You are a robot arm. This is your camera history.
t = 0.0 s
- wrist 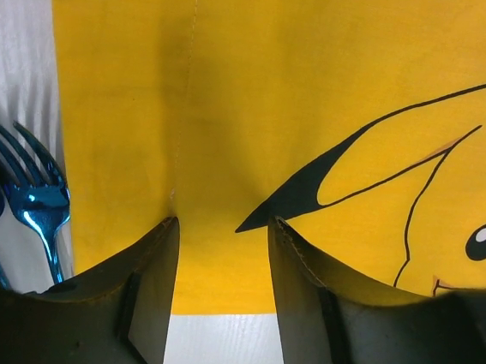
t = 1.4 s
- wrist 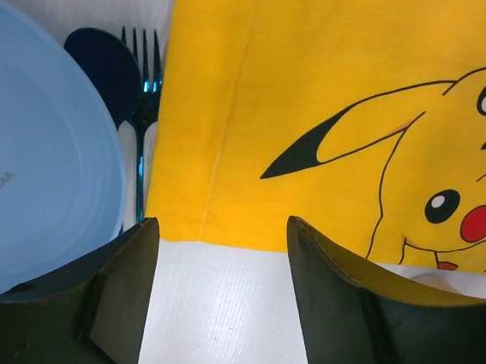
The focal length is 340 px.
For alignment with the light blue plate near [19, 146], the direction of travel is left.
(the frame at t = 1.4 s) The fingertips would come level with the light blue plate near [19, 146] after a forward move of 5.9cm.
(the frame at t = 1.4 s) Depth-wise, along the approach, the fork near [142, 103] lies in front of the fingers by 7.7cm.
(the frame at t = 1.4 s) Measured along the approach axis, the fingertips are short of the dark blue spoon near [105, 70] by 8.0cm.
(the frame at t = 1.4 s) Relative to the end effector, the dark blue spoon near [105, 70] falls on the left.
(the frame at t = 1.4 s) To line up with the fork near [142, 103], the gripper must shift left.
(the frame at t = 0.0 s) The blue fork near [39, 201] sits 13.2cm from the camera.
